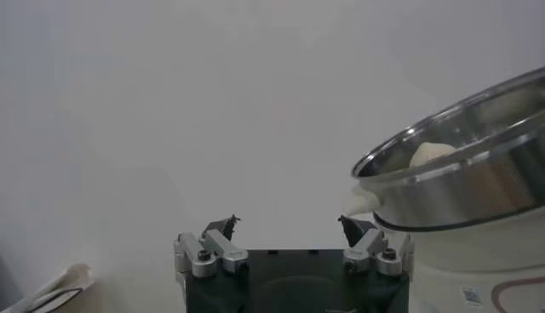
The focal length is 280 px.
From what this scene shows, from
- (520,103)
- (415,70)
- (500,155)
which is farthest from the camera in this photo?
(415,70)

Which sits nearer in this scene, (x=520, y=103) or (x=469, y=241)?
(x=469, y=241)

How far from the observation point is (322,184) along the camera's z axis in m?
0.614

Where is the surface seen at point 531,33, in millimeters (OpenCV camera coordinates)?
(510, -245, 550)

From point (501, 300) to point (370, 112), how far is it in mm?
393

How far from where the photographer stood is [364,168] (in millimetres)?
430

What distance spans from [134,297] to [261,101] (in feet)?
1.754

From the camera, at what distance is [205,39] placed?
574mm

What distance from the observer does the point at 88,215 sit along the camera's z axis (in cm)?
62.8

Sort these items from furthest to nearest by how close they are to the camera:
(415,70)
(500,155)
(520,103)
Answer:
(415,70), (520,103), (500,155)

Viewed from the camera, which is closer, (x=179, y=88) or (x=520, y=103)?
(x=520, y=103)

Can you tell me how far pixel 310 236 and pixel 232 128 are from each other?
300 millimetres

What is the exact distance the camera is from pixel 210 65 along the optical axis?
0.581 m

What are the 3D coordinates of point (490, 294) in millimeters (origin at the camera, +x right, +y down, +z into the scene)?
(219, 138, 280)

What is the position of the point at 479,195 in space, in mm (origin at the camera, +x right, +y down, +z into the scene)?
(190, 35, 256)

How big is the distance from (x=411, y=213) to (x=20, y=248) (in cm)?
82.8

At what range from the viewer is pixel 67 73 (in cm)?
58.8

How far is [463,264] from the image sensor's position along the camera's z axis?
0.289 metres

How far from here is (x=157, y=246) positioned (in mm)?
632

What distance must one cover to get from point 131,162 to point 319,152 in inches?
16.17

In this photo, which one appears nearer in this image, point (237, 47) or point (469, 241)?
point (469, 241)

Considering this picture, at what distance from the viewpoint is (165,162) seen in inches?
23.98

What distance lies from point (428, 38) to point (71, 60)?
740 millimetres
